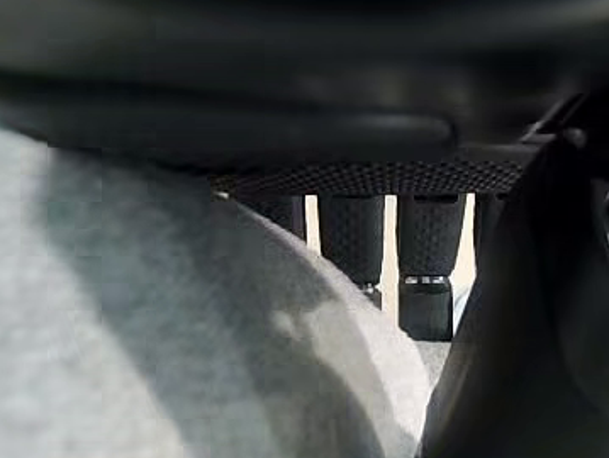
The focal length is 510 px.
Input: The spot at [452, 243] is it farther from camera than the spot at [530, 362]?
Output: Yep
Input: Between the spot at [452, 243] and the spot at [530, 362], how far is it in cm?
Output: 8.3 centimetres
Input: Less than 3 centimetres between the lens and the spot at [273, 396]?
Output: Nope
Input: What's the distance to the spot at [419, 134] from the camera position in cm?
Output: 6.0 centimetres
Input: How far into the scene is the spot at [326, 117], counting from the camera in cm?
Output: 5.8 centimetres
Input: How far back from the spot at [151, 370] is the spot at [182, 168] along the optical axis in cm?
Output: 2.3 centimetres
